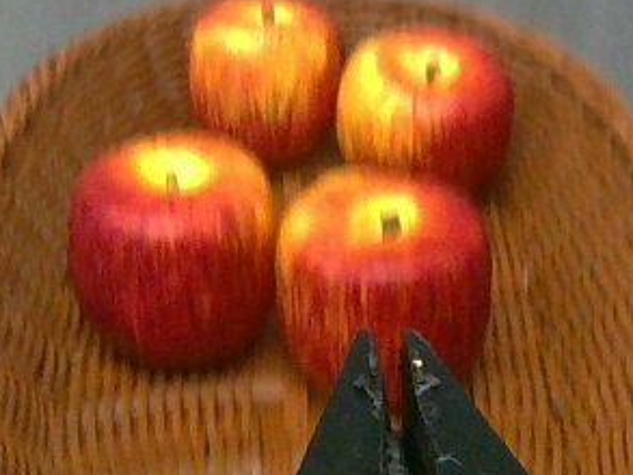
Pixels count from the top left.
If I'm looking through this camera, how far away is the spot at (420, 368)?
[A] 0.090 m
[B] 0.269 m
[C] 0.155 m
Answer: [A] 0.090 m
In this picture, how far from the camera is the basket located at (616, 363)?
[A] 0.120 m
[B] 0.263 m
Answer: [B] 0.263 m
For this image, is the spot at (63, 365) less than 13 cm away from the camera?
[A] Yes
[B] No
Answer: [B] No
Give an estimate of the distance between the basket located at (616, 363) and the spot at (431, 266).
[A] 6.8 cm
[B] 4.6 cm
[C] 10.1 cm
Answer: [A] 6.8 cm
